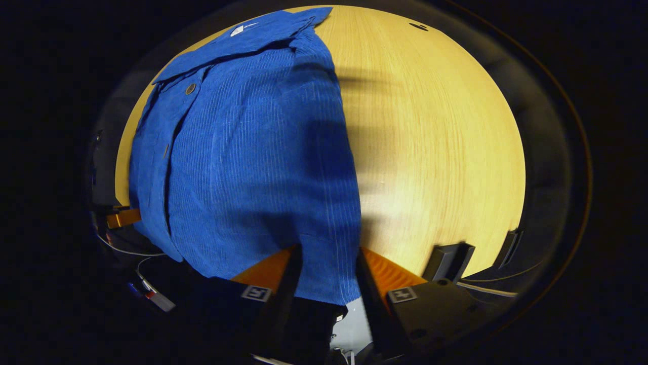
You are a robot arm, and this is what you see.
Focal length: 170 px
**How far is pixel x=377, y=228 located from pixel x=265, y=217? (in mm) No need to be exact. Say it as you would aloud.**
Ninety-four millimetres

**What's the camera depth reading for pixel x=377, y=228? (in mm) No need to be exact. Say it as you would aloud.**
One hundred twenty-five millimetres

**Pixel x=285, y=215 to pixel x=236, y=186, how far? (in mm) No need to be exact. Say it as you would aloud.**
Fifty-one millimetres

**Tell me if pixel x=291, y=249 is beyond 70 millimetres from the camera.**
Yep

**Can you tell how far pixel x=285, y=215 is from the camera? (in mm) No need to be exact. Say it as you would aloud.**
One hundred twenty-five millimetres

**I want to know how far pixel x=371, y=189 is from the camera. (in mm) No need to be exact. Say it as you would aloud.**
One hundred twenty-six millimetres

**Depth of pixel x=236, y=186 from the viewer? (in mm) No need to be exact. Say it as you would aloud.**
One hundred twenty-five millimetres

